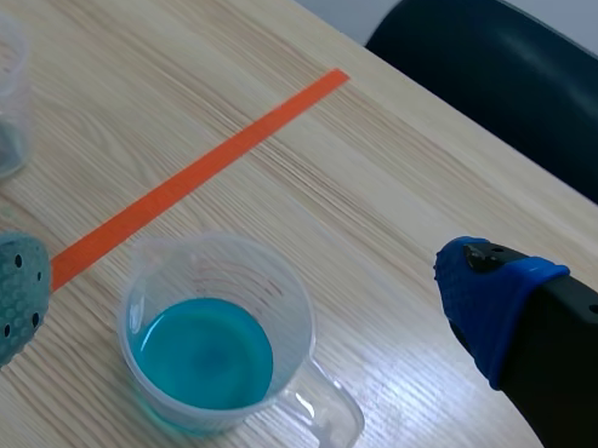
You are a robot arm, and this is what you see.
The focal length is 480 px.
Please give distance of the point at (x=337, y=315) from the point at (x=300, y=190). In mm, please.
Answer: 112 mm
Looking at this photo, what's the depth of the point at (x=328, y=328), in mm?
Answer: 321 mm
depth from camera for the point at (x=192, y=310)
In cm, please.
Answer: 26.0 cm
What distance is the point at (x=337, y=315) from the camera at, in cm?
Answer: 32.9 cm
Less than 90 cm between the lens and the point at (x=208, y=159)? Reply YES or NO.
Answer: YES
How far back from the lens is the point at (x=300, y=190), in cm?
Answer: 38.9 cm
